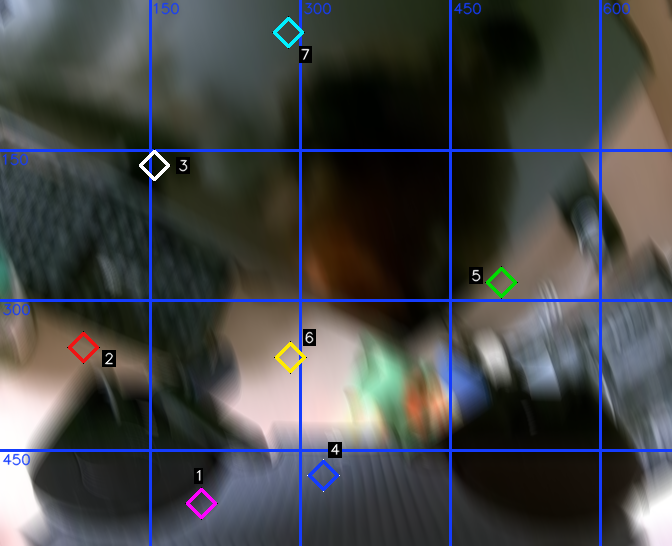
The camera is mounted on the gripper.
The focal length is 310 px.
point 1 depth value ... 0.042 m
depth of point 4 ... 0.052 m
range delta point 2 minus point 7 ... 0.058 m
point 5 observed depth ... 0.487 m
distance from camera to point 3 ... 0.190 m
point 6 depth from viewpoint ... 0.329 m
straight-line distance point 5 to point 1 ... 0.546 m
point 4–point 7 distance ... 0.206 m
